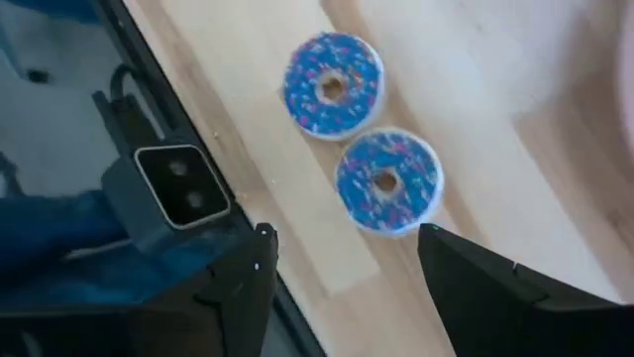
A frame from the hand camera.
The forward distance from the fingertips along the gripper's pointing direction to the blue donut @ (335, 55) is 60 millimetres.
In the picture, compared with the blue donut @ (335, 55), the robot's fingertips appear lower.
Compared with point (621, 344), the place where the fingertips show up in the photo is higher.
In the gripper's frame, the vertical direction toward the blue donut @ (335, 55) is up.
